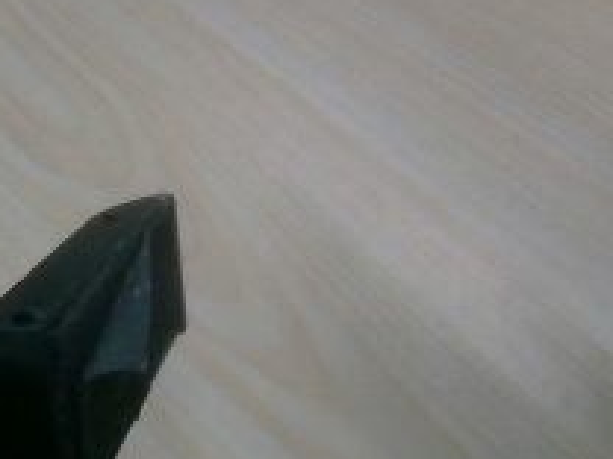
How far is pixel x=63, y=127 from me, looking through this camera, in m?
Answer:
Roughly 0.183 m.
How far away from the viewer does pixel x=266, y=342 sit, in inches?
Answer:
Roughly 5.6 in.
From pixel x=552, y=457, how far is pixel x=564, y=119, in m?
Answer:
Roughly 0.078 m.
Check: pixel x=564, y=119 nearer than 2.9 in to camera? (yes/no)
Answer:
No.
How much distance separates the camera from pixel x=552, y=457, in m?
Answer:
Roughly 0.120 m.
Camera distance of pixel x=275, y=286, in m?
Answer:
Roughly 0.148 m.
